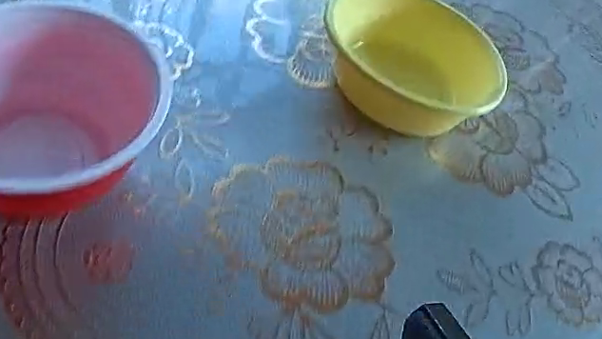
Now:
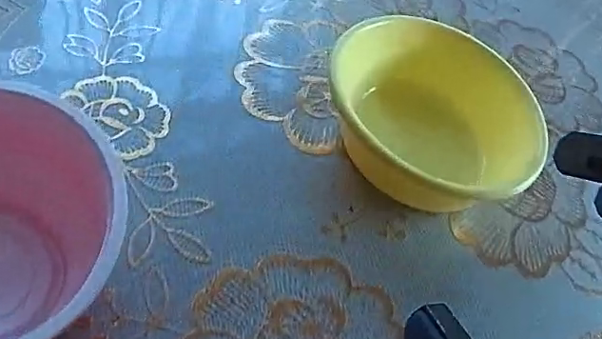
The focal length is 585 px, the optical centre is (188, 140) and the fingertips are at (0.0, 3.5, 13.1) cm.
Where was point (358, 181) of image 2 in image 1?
[349, 109]
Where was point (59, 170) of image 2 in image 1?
[112, 73]
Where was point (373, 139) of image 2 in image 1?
[361, 66]
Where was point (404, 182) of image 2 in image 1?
[386, 101]
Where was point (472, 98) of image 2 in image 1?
[444, 48]
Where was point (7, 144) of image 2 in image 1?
[68, 53]
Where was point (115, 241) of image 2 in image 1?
[156, 128]
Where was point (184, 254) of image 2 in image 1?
[206, 153]
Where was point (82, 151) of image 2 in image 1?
[135, 58]
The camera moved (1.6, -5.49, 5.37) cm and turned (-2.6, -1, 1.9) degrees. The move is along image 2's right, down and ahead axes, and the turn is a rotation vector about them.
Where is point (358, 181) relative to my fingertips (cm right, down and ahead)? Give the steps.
Match in image 1: (349, 109)
Lens distortion: small
With the camera's turn undone = (349, 109) rotated by (2.6, 1, -1.9) degrees = (359, 77)
Disparity in y = 77 - 181 = -104 px
Pixels from centre = 77 - 140 = -63 px
Depth = (focal length · move down - pixels from centre · move ahead) / disparity = (585 · (-5.49) - (-63) · 5.37) / (-104) = (-3211.65 - (-338.31)) / (-104) = -2873.34 / (-104) = 27.6 cm
Right of the camera ≈ 8.3 cm
Down from the camera ≈ 2.0 cm
From the fingertips = (right, down, depth) - fingertips = (8.3, 2.0, 27.6) - (0.0, 3.5, 13.1) = (8.3, -1.5, 14.5) cm
If I closed now, would that point be between the fingertips? no
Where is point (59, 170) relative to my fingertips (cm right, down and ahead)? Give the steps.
Match in image 1: (112, 73)
Lens distortion: small
With the camera's turn undone = (112, 73) rotated by (2.6, 1, -1.9) degrees = (119, 49)
Disparity in y = 49 - 170 = -121 px
Pixels from centre = 49 - 140 = -91 px
Depth = (focal length · move down - pixels from centre · move ahead) / disparity = (585 · (-5.49) - (-91) · 5.37) / (-121) = (-3211.65 - (-488.67)) / (-121) = -2722.98 / (-121) = 22.5 cm
Right of the camera = (x - centre x) · depth / focal length = (59 - 188) · 22.5 / 585 = -5.0 cm
Down from the camera = (y - centre y) · depth / focal length = (170 - 140) · 22.5 / 585 = 1.2 cm
From the fingertips = (right, down, depth) - fingertips = (-5.0, 1.2, 22.5) - (0.0, 3.5, 13.1) = (-5.0, -2.3, 9.4) cm
If I closed now, would that point be between the fingertips? no
